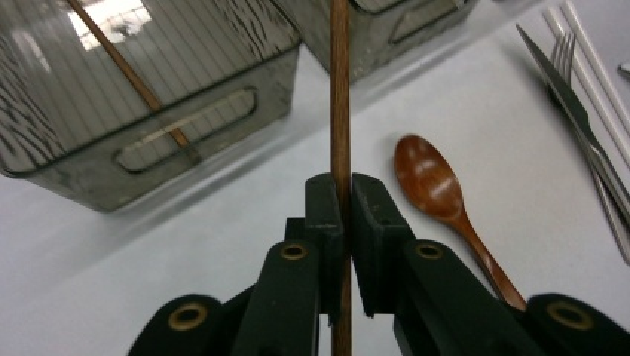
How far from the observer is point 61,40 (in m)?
0.242

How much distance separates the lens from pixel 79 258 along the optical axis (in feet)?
0.650

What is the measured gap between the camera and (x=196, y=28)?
0.846ft

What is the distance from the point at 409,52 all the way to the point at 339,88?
217 millimetres

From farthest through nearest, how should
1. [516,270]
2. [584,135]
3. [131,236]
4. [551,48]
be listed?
1. [551,48]
2. [584,135]
3. [516,270]
4. [131,236]

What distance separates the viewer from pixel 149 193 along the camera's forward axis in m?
0.215

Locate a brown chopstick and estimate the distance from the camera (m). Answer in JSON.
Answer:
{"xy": [341, 89], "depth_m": 0.089}

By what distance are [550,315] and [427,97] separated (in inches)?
9.21

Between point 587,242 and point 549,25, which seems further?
point 549,25

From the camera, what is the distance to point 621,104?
0.935 feet

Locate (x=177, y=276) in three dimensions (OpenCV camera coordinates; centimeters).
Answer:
(-8.6, 6.2, 20.2)

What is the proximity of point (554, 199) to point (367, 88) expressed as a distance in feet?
0.557

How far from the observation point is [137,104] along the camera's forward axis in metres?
0.232

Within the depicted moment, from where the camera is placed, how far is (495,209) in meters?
0.240

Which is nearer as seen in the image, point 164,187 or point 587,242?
point 164,187

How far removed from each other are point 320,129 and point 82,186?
153mm

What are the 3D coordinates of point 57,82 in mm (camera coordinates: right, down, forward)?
(-186, -69, 231)

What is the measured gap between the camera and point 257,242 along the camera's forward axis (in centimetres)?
21.4
